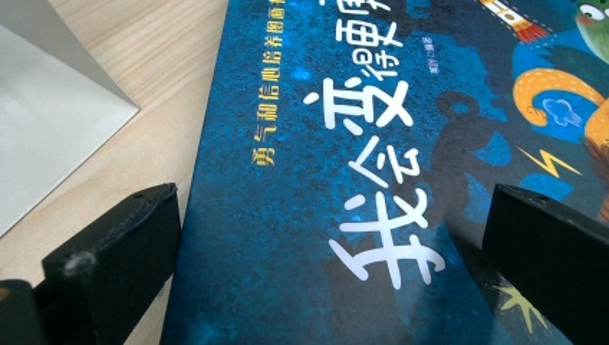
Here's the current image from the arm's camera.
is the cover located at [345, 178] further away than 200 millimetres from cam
no

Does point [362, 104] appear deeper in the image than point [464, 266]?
yes

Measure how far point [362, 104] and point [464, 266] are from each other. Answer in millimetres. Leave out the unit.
60

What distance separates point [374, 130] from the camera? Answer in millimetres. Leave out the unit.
104

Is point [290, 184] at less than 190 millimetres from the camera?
yes

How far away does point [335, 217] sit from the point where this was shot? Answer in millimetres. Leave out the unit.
89

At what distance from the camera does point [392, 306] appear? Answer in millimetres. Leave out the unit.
79

